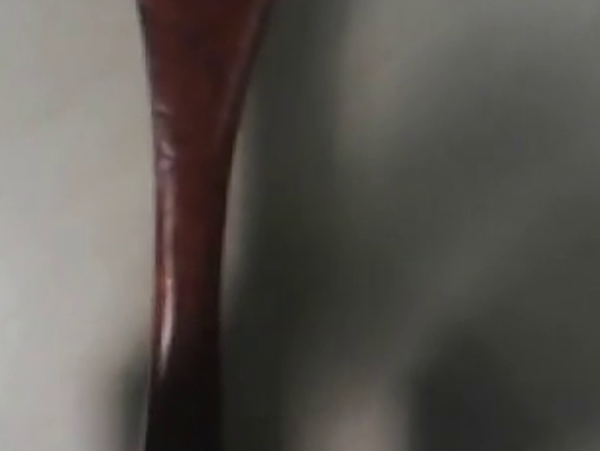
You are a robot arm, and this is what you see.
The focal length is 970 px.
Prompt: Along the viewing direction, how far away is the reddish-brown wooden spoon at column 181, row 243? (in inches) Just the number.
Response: 4

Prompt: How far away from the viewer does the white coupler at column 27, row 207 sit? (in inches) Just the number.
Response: Not in this picture

